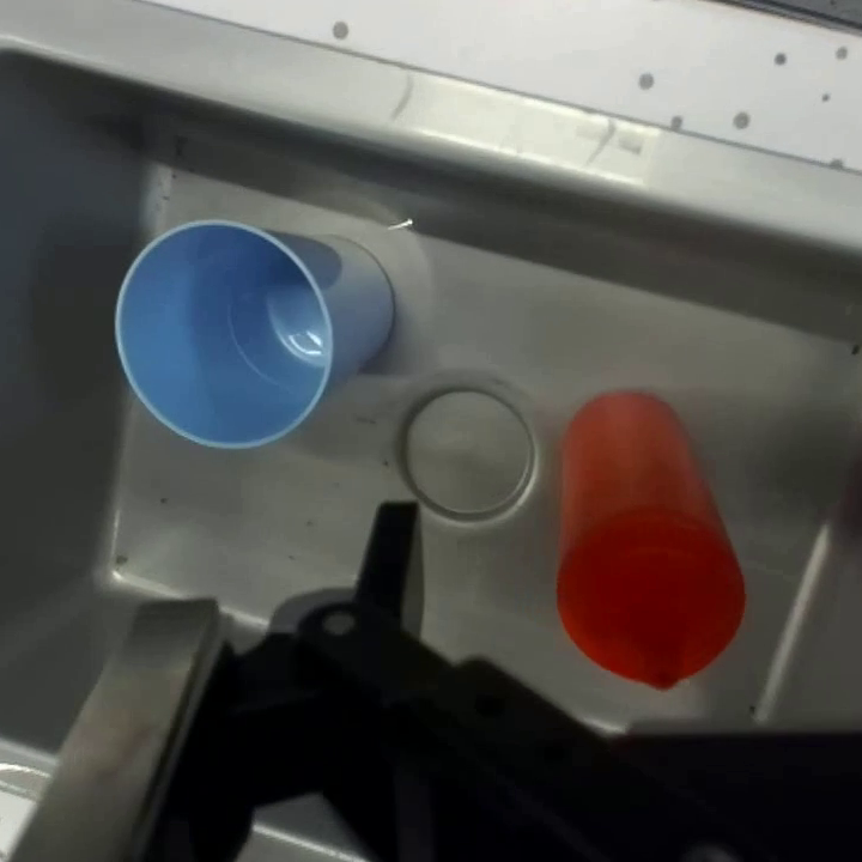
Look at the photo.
Q1. From the camera, which is not to the right of the other, the red sauce bottle located at x=645, y=539 or the round drain?
A1. The round drain.

Q2. In a left-right mirrored copy of the photo, which side of the red sauce bottle located at x=645, y=539 is the blue cup on, left or right?
A2. Right.

Q3. If this photo were mirrored horizontally, would the round drain appear to the right or left of the blue cup?
A3. Left.

Q4. Dragging both straight at the camera, does the round drain reach it after the red sauce bottle located at x=645, y=539?
A4. Yes.

